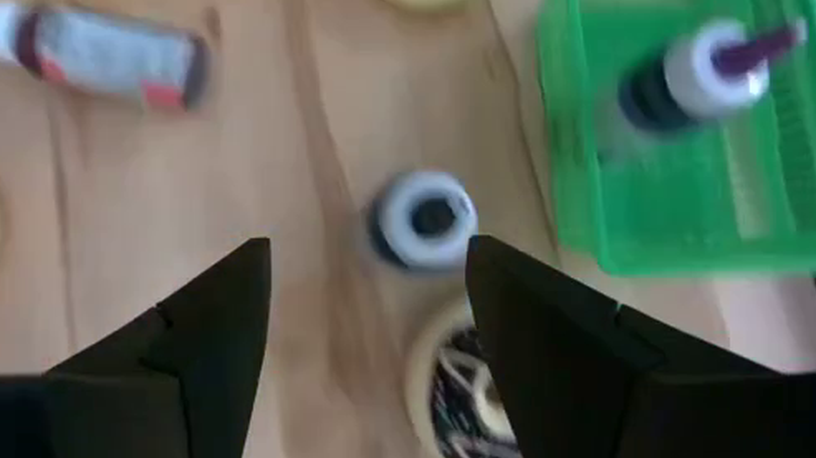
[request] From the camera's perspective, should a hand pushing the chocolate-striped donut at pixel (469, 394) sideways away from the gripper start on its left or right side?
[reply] left
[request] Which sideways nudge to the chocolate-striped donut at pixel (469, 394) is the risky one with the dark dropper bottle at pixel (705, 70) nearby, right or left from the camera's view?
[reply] right
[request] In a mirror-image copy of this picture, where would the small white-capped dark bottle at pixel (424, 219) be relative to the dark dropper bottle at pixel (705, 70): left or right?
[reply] right
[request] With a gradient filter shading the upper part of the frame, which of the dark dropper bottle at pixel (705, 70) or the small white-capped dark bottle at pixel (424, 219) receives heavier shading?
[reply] the dark dropper bottle
